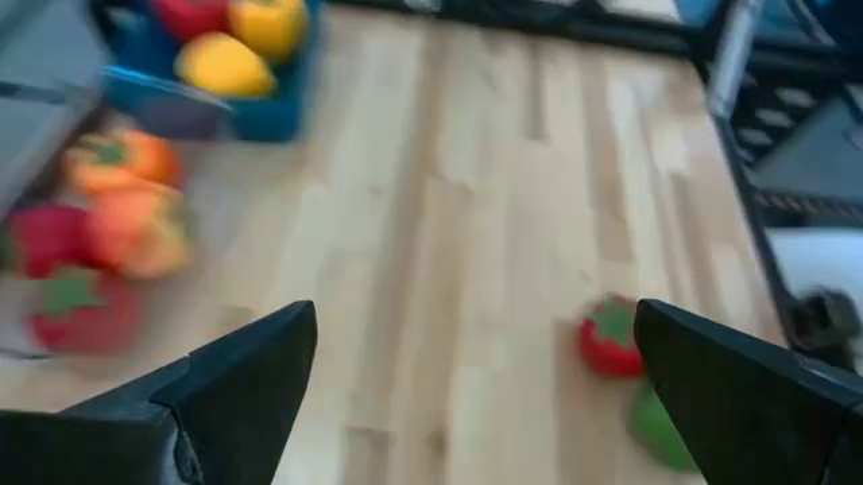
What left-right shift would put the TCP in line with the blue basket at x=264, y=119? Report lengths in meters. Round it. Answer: 0.19 m left
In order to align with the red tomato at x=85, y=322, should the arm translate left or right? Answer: left
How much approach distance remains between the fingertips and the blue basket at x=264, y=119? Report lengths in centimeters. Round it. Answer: around 36 cm
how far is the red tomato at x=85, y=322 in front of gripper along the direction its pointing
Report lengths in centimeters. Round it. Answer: around 17 cm
